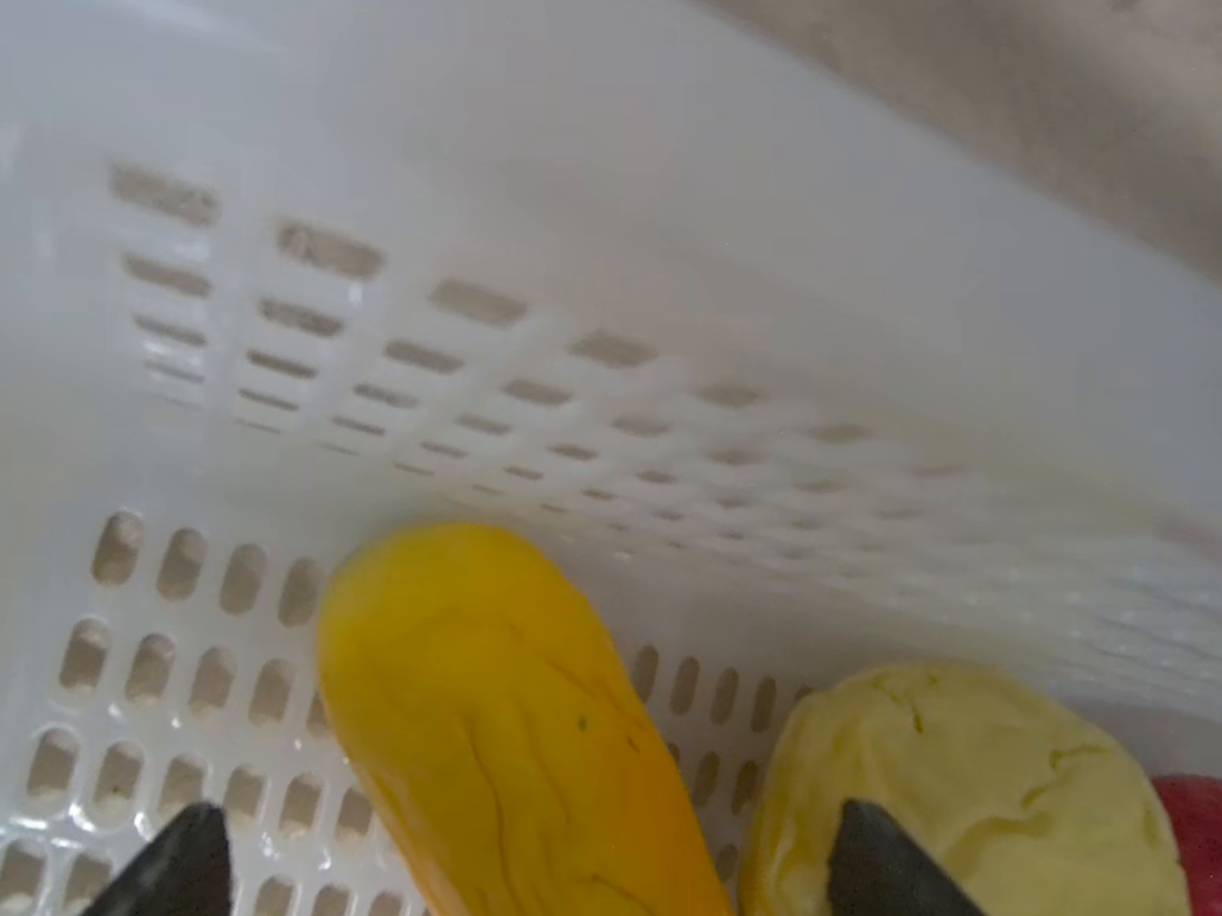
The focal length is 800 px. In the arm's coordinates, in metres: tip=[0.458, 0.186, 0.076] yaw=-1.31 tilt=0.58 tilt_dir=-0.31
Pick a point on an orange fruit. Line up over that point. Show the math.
Orange fruit: pixel (552, 815)
Spot straight below the gripper: (498, 826)
Error right in the picture ≈ 0.007 m
Error up in the picture ≈ 0.000 m
Picture right, in the arm's axes = (cos(yaw), sin(yaw)) = (cos(-1.31), sin(-1.31)) = (0.258, -0.966)
Picture up, in the arm's axes = (-sin(yaw), cos(yaw)) = (0.966, 0.258)
Move = error right × picture right + error up × picture up = 0.007 × (0.258, -0.966) + 0.000 × (0.966, 0.258) = (0.002, -0.007) m
Target = tip + move = (0.458, 0.186) + (0.002, -0.007) = (0.460, 0.179) m
Length of the move = √(0.002² + (-0.007)²) = 0.007 m
Lined up before the move (within 0.02 m)? 0.007 < 0.02, so yes
